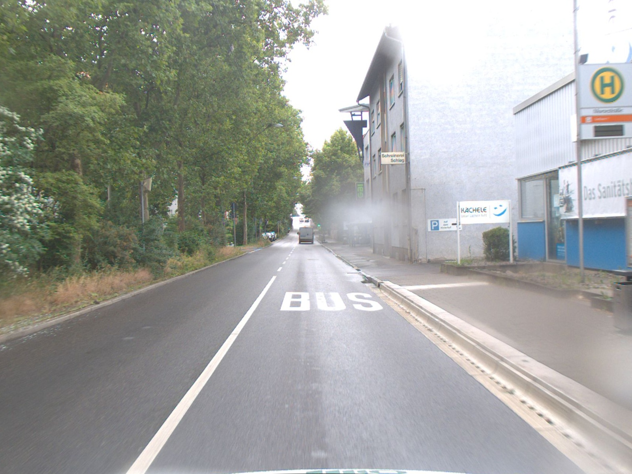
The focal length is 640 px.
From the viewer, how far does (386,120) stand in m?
34.5

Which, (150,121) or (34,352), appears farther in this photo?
(150,121)

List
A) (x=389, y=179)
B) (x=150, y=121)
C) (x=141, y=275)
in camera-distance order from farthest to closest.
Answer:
(x=389, y=179) > (x=150, y=121) > (x=141, y=275)

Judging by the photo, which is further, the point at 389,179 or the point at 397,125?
the point at 389,179

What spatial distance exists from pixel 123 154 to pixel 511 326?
43.4 ft

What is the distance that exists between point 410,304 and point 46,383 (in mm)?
8119

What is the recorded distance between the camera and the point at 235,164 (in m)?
44.4

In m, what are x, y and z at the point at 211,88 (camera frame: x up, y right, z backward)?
(6.01, -4.46, -27.14)

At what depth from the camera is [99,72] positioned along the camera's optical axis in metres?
16.4

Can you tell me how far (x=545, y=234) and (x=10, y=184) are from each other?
15.6 m

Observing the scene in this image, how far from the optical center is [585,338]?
7732mm

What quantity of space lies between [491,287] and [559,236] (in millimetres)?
7997

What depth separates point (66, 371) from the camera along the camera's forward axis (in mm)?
7251

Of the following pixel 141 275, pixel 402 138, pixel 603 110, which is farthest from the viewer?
pixel 402 138

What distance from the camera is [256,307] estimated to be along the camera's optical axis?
13308 mm

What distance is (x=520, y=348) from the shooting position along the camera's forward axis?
24.3 feet

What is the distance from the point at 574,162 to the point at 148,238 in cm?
1312

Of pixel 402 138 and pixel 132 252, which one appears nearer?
pixel 132 252

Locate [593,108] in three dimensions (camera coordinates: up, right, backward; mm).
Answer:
(1548, 3507, -8021)

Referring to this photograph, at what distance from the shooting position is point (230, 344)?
877cm

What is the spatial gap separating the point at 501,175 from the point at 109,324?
20652 millimetres

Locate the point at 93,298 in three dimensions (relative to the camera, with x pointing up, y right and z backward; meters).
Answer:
(-1.30, -4.91, -14.13)

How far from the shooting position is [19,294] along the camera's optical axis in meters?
11.5
